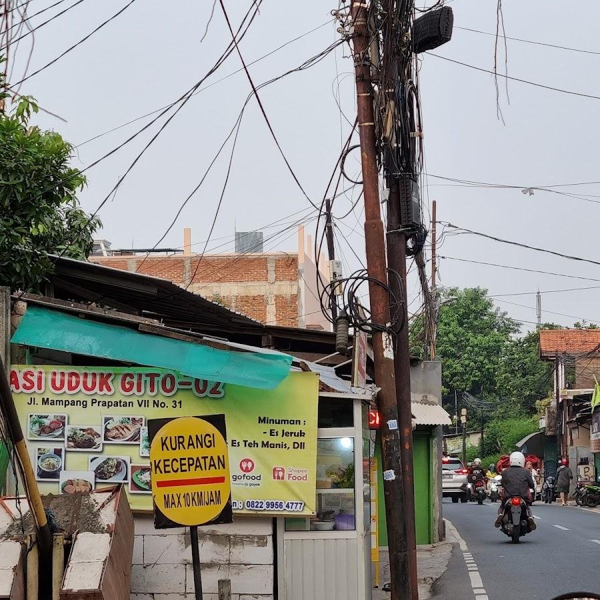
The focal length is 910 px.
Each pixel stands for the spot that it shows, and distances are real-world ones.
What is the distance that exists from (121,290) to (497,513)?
67.4 feet

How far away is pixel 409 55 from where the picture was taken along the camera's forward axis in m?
11.2

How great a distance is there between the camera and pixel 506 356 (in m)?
64.2

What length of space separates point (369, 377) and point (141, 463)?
7.47 metres

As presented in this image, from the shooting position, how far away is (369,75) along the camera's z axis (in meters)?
10.6

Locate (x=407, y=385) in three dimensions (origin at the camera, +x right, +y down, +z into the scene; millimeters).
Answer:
(1336, 1069, 11359)

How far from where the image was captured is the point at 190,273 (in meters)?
42.4

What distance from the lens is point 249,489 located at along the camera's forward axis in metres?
10.2

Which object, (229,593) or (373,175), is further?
(373,175)

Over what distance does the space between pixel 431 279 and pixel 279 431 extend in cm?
2078

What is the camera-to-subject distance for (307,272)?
43.3 m

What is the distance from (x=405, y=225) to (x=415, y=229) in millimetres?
198

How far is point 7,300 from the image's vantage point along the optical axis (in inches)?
403

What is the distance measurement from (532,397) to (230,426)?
5738cm

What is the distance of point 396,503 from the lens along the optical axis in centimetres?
1011

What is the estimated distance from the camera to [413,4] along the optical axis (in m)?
10.2

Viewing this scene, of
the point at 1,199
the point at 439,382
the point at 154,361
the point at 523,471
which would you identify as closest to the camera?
the point at 154,361

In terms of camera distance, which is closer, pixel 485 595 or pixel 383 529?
pixel 485 595

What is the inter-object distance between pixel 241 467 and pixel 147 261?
32.9 metres

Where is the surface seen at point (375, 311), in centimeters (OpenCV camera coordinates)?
(85, 13, 1036)

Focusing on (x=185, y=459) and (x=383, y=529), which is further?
(x=383, y=529)

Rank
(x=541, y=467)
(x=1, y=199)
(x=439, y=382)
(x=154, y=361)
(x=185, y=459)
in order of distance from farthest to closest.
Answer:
(x=541, y=467)
(x=439, y=382)
(x=1, y=199)
(x=154, y=361)
(x=185, y=459)

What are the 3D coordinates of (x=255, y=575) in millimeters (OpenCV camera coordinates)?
(-498, 3041, 10062)
